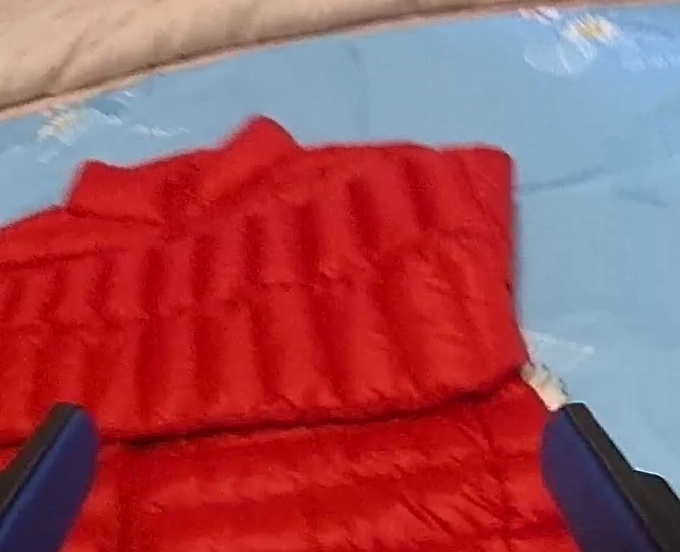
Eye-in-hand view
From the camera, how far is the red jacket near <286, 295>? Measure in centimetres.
33.6 centimeters
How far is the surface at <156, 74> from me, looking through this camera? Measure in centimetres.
69.4 centimeters
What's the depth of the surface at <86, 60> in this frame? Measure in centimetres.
70.2 centimeters
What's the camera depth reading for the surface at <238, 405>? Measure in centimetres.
29.4 centimeters
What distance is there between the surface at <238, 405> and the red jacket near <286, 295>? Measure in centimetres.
6.9 centimeters
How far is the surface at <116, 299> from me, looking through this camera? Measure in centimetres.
36.4 centimeters
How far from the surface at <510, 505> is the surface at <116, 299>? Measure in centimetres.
25.1 centimeters
